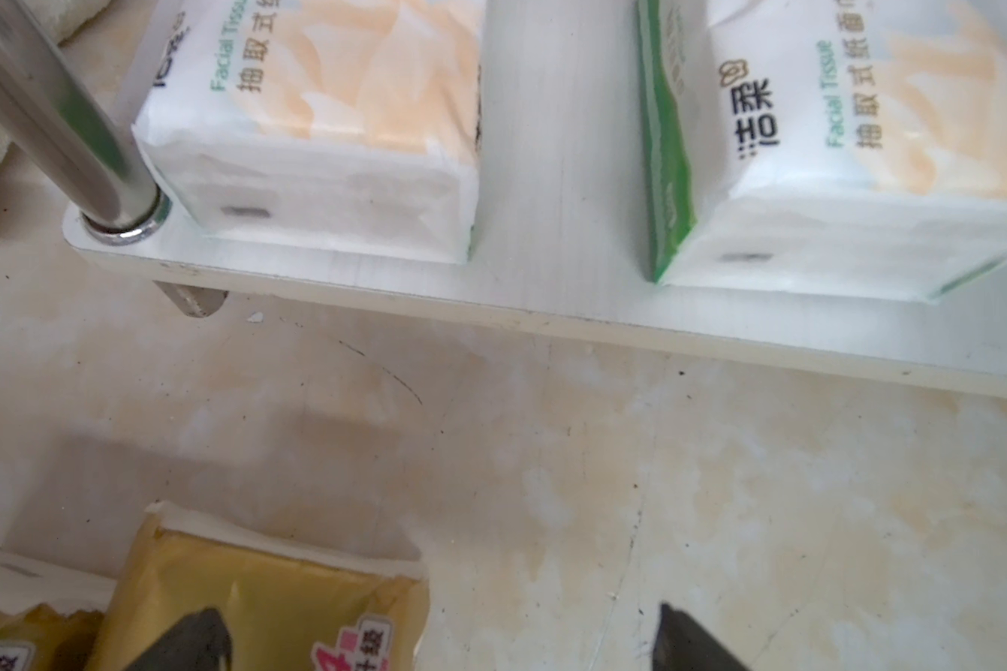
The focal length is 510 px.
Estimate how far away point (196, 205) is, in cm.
15.4
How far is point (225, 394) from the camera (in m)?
0.225
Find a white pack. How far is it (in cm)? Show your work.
Position in the image: (306, 127)
Endpoints: (159, 67), (478, 85)
Apparent size = √((478 - 159)² + (85 - 67)²) = 320 px
Actual size ≈ 8.1 cm
Depth = focal length · actual size / apparent size = 510 · 8.1 / 320 = 12.9 cm
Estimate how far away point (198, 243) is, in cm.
17.4
